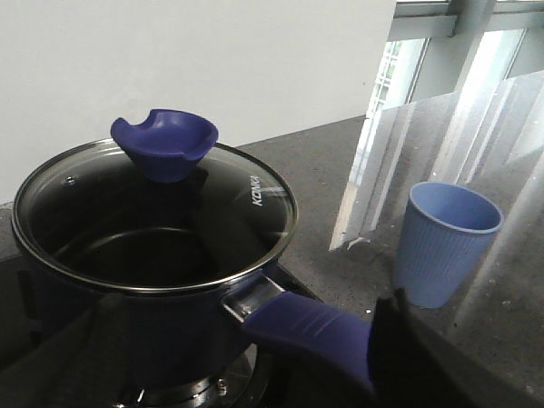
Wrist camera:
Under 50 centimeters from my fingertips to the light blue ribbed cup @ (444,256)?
Yes
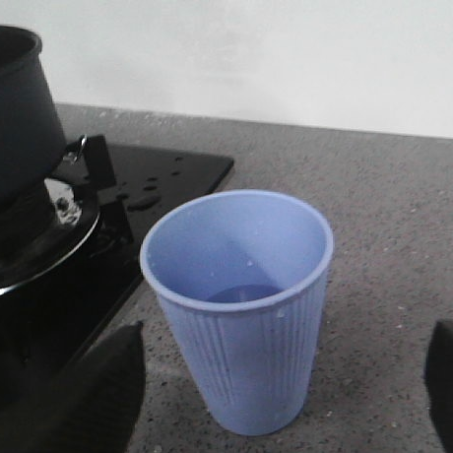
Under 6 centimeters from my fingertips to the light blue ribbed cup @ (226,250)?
No
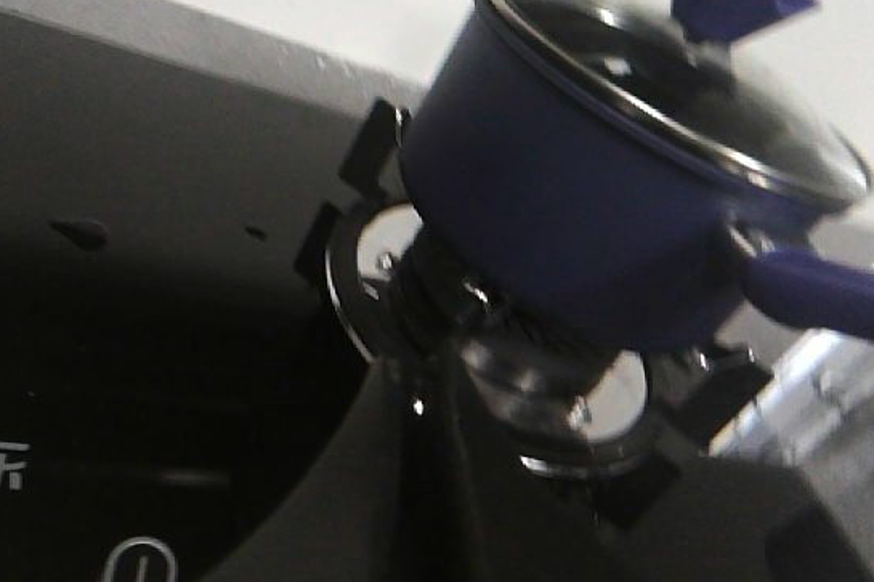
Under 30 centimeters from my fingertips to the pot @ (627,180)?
Yes
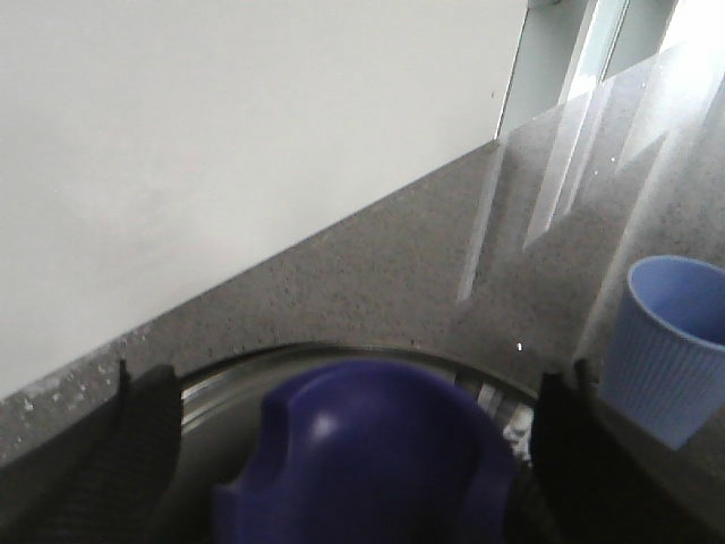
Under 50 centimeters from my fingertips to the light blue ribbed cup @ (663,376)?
Yes
